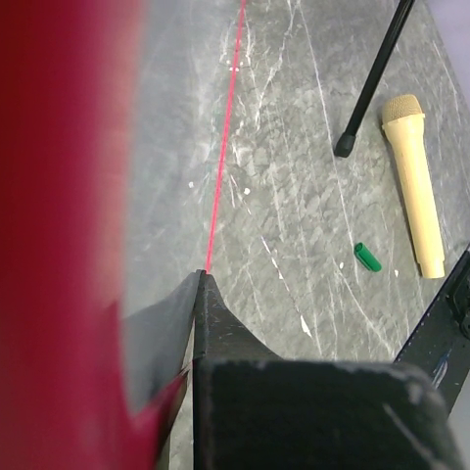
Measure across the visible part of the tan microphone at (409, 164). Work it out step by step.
Physical span ≈ 23.0 cm
Opposite edges: (400, 96), (425, 277)
Apparent span = √((425 − 400)² + (277 − 96)²) = 183 px
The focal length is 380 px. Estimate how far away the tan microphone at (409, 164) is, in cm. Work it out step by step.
Distance = focal length × physical span / apparent span = 380 × 23.0 / 183 = 47.8 cm
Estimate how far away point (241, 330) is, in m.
0.093
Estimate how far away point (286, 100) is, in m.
0.402
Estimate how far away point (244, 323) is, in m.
0.324
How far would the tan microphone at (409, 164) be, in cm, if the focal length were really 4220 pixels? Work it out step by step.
Distance = focal length × physical span / apparent span = 4220 × 23.0 / 183 = 530.4 cm
